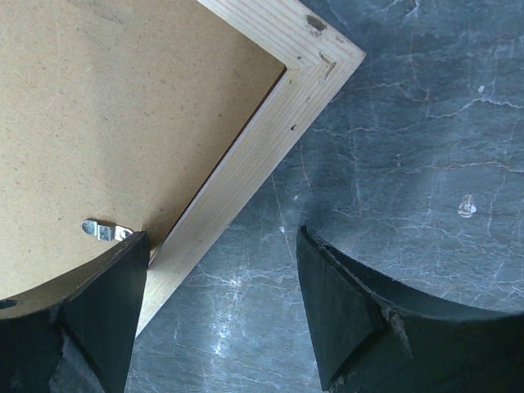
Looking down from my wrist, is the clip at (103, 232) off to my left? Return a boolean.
True
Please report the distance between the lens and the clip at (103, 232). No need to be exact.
15 centimeters.
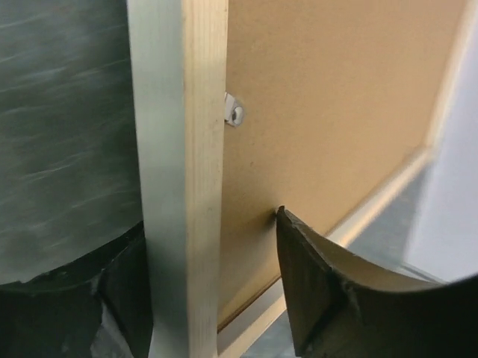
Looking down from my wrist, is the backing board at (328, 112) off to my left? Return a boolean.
False
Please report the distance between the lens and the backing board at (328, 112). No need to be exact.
18 centimeters.
